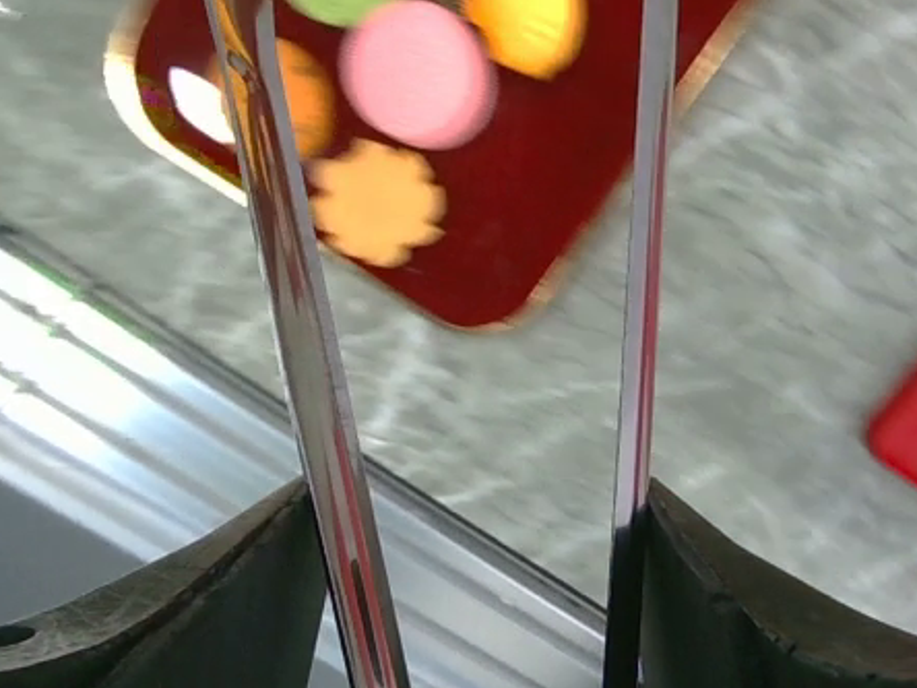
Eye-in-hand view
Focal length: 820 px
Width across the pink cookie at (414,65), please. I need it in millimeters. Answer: Roughly 52 mm
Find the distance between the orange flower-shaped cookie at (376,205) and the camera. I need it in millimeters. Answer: Roughly 290 mm
